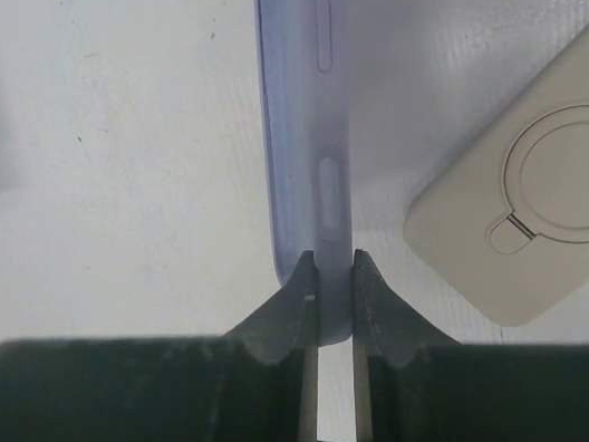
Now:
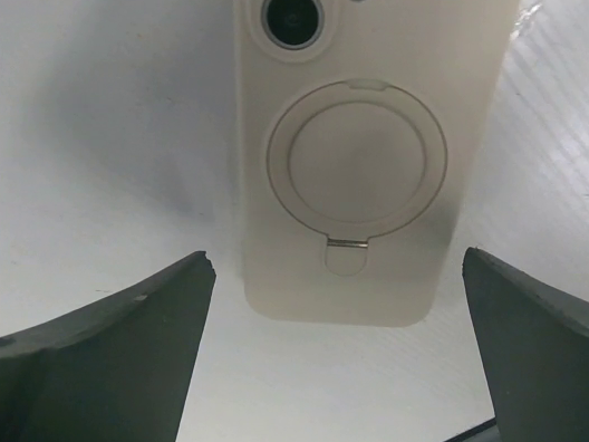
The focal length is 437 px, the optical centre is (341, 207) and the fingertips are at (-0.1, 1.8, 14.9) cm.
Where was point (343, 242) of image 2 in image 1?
[518, 224]
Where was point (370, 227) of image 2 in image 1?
[546, 227]
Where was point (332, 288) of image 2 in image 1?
[477, 253]
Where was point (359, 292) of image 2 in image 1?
[492, 271]
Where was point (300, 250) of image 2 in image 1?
[483, 208]
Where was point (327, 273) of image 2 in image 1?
[484, 240]
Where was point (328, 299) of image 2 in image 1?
[465, 260]
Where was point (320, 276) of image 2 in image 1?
[477, 238]
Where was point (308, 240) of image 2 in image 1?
[496, 205]
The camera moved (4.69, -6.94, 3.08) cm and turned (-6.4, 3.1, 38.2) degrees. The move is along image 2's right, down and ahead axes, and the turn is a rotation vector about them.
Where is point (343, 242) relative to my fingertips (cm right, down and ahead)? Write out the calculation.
Match in image 1: (518, 224)
Lens distortion: small
Without the rotation = (518, 224) rotated by (6.4, -3.1, -38.2) degrees = (452, 73)
Disparity in y = 73 - 242 = -169 px
Pixels from centre = 73 - 207 = -134 px
Depth = (focal length * move down - pixels from centre * move ahead) / disparity = (437 * (-6.94) - (-134) * 3.08) / (-169) = (-3032.78 - (-412.72)) / (-169) = -2620.06 / (-169) = 15.5 cm
Right of the camera = (x - centre x) * depth / focal length = (343 - 341) * 15.5 / 437 = 0.1 cm
Down from the camera = (y - centre y) * depth / focal length = (242 - 207) * 15.5 / 437 = 1.2 cm
From the fingertips = (right, down, depth) - fingertips = (0.1, 1.2, 15.5) - (-0.1, 1.8, 14.9) = (0.2, -0.6, 0.6) cm
Between the fingers? maybe
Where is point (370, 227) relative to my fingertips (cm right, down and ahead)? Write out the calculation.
Match in image 1: (546, 227)
Lens distortion: small
Without the rotation = (546, 227) rotated by (6.4, -3.1, -38.2) degrees = (476, 59)
Disparity in y = 59 - 227 = -168 px
Pixels from centre = 59 - 207 = -148 px
Depth = (focal length * move down - pixels from centre * move ahead) / disparity = (437 * (-6.94) - (-148) * 3.08) / (-168) = (-3032.78 - (-455.84)) / (-168) = -2576.94 / (-168) = 15.3 cm
Right of the camera = (x - centre x) * depth / focal length = (370 - 341) * 15.3 / 437 = 1.0 cm
Down from the camera = (y - centre y) * depth / focal length = (227 - 207) * 15.3 / 437 = 0.7 cm
From the fingertips = (right, down, depth) - fingertips = (1.0, 0.7, 15.3) - (-0.1, 1.8, 14.9) = (1.1, -1.1, 0.4) cm
Between the fingers? maybe
